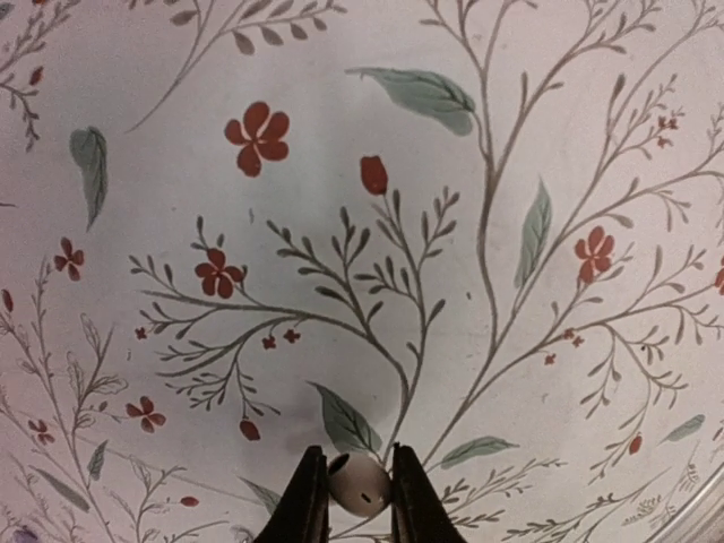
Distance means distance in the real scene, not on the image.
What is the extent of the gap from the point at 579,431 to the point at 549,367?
0.117 ft

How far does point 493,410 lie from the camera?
10.8cm

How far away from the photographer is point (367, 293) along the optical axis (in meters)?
0.10

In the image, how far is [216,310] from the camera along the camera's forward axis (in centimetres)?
9.8

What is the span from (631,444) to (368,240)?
135 mm

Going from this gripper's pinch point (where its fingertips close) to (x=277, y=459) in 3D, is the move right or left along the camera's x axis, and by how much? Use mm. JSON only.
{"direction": "left", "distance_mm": 26}

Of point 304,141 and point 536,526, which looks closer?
point 304,141

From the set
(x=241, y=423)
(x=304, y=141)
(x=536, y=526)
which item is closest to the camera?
(x=304, y=141)

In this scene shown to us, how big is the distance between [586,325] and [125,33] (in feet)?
0.51

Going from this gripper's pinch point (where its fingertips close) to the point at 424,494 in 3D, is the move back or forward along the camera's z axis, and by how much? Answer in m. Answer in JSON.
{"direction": "back", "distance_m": 0.025}

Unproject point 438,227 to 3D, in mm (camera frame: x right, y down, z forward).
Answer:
(20, -9, 93)

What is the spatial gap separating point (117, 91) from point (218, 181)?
4.0 cm

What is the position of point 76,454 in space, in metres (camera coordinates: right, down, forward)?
(-0.112, 0.075, 0.112)

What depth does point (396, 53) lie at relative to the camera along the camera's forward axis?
8.2 centimetres

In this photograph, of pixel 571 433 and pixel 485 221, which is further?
pixel 571 433

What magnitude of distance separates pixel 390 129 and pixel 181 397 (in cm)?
9.6

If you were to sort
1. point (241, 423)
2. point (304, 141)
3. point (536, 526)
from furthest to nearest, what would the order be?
point (536, 526)
point (241, 423)
point (304, 141)

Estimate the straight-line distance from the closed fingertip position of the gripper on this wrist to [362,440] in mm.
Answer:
16

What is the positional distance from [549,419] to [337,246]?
9.0 centimetres

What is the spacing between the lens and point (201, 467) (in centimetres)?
11.3

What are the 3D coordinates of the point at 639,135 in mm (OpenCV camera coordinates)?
(82, -38, 87)

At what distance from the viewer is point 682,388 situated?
0.11 metres

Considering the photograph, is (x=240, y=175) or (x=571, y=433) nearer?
(x=240, y=175)

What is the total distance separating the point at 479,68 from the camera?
83 mm

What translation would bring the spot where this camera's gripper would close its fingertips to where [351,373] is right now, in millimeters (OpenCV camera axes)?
(-2, -22, 10)

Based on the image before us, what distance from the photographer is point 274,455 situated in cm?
11.1

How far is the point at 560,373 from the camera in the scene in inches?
4.18
